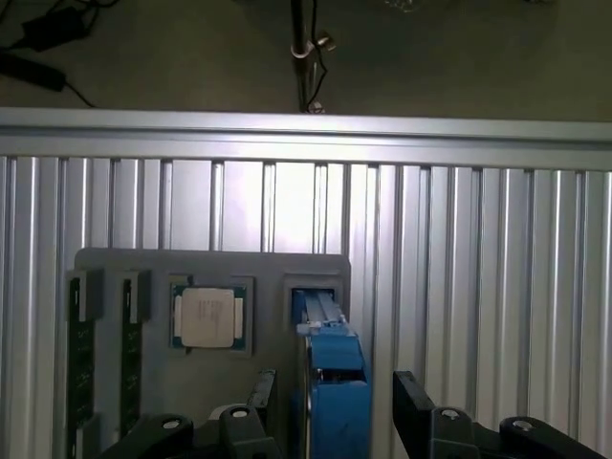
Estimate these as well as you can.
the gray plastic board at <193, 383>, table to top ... 0.7 inches
